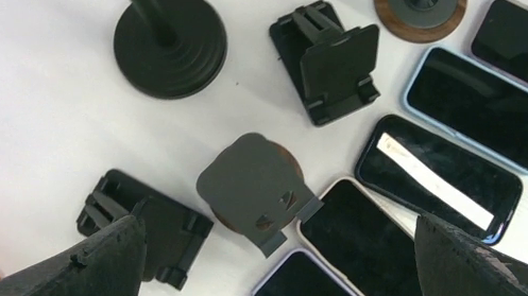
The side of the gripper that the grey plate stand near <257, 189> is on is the left.
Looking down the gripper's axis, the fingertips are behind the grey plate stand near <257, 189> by 14.0 cm.
